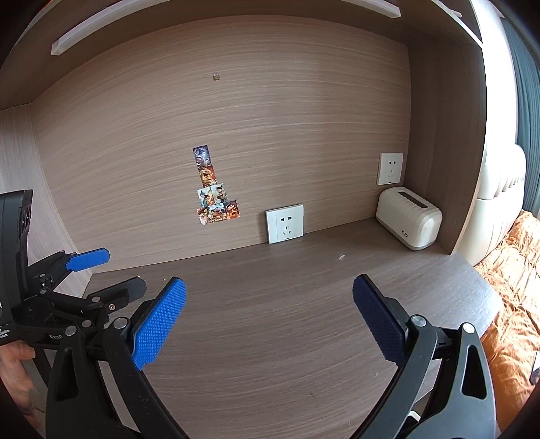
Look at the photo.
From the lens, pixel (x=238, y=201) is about 418 mm away.
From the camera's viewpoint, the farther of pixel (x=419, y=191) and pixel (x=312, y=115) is pixel (x=419, y=191).
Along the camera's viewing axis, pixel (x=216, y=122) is 329 mm out.
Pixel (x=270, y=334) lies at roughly 285 mm from the camera.
